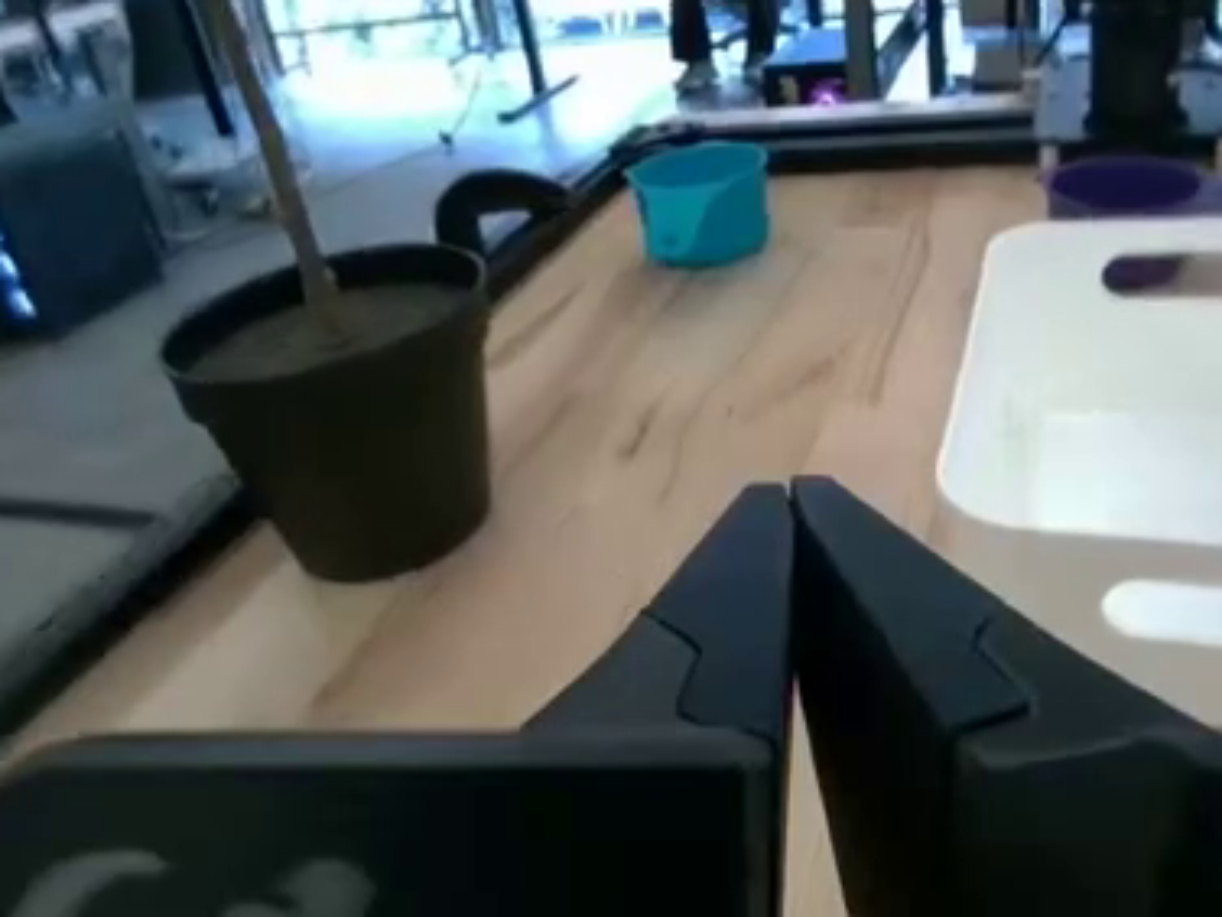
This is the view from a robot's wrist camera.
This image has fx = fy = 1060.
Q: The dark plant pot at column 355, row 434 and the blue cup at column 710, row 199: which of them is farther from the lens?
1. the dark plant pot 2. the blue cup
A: 2
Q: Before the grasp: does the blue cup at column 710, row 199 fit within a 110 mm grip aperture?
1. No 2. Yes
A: 2
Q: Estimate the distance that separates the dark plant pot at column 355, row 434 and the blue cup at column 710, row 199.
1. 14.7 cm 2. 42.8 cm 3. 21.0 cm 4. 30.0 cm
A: 4
